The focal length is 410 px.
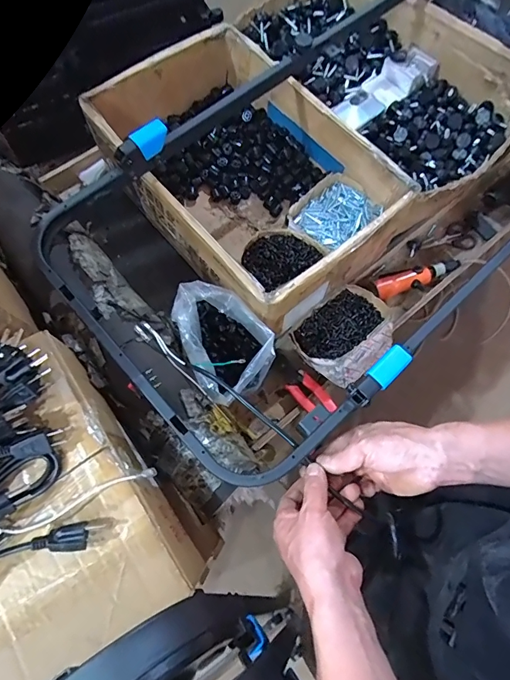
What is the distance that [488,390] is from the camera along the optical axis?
67.39 inches

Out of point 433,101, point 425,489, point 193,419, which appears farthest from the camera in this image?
point 433,101

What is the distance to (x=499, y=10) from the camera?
0.87m

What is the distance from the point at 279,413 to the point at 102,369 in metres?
0.34

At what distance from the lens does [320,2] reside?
961mm

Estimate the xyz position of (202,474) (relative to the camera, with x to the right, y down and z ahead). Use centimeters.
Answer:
(-6.4, 16.7, 51.0)

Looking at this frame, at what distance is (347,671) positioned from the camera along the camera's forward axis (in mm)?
344

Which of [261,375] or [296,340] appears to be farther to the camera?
[296,340]

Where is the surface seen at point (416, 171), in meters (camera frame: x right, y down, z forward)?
(0.326, -0.341, 0.836)

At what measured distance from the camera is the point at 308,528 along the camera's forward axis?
42.5 centimetres

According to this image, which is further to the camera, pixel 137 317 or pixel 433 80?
pixel 433 80

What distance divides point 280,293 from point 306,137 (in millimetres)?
418

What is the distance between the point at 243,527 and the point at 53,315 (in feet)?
3.01

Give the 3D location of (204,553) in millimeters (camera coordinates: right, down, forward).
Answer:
(-67, 285, 551)

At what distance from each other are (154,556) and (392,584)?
29.8 centimetres

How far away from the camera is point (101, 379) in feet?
1.81

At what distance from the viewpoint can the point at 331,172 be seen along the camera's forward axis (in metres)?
0.81

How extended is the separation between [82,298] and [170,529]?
0.31 metres

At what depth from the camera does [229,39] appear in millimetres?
831

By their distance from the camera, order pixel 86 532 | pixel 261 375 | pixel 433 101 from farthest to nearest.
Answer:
pixel 433 101
pixel 261 375
pixel 86 532

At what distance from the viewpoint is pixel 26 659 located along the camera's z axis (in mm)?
387

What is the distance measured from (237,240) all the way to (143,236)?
197mm
